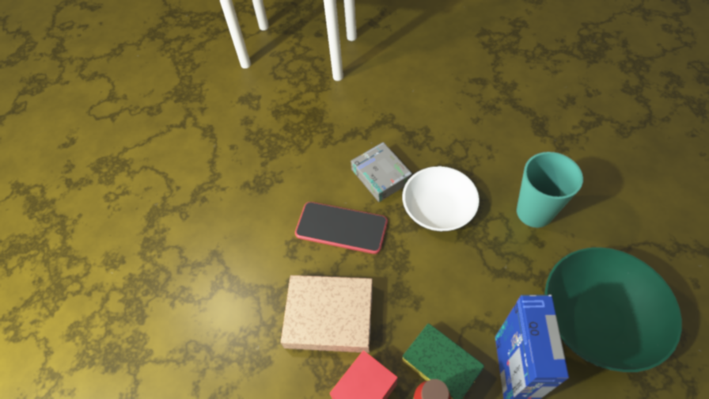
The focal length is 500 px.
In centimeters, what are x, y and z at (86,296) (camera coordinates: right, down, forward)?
(-42.1, 15.2, 79.4)

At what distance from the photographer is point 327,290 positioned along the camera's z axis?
74.6 centimetres

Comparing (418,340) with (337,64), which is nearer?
(418,340)

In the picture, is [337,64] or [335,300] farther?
[337,64]

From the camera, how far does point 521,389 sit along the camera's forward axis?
1.942 ft

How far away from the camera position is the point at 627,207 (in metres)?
0.826

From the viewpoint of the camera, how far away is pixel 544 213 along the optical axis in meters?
0.765

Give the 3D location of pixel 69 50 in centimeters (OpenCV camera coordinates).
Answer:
(-62.4, -32.6, 110.3)

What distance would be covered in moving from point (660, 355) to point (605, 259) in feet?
0.474

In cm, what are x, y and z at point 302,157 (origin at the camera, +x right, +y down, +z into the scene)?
(-9.4, -7.7, 91.5)

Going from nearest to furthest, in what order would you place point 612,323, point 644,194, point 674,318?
point 674,318 → point 612,323 → point 644,194

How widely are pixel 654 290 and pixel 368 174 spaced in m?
0.457

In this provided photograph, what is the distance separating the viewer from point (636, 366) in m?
0.659

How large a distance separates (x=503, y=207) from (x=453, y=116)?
0.209 m

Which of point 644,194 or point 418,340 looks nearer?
point 418,340

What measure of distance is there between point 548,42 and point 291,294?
2.414 feet

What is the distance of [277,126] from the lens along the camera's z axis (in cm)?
95.7

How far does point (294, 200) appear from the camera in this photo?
86.7cm

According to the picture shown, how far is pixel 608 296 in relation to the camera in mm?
745

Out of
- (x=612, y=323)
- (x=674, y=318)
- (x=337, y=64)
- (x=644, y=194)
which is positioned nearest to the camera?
(x=674, y=318)

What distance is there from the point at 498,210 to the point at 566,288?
0.162m

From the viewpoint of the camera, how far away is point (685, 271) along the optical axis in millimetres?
764

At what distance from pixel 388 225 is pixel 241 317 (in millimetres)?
272
